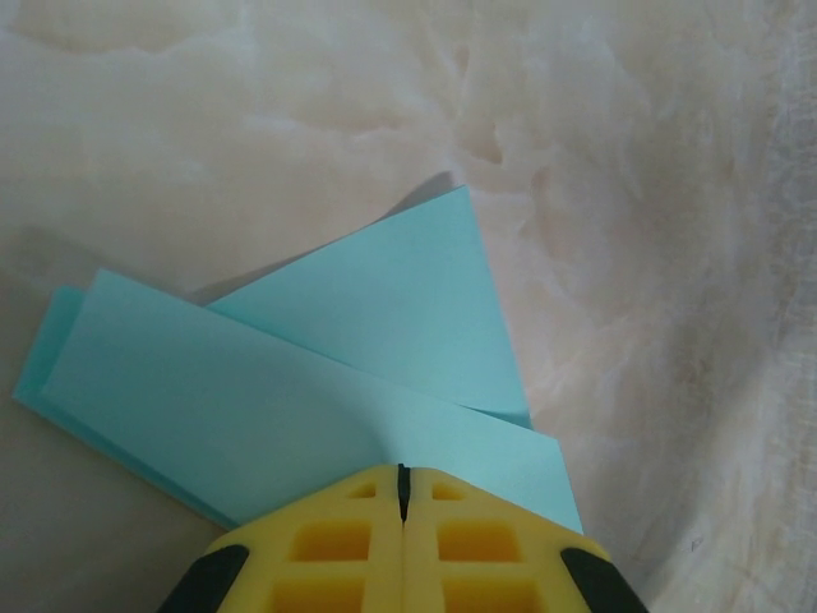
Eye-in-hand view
What is the distance that the fingertips are from the paper located at [319, 370]? Give it in cm.

about 3.0 cm

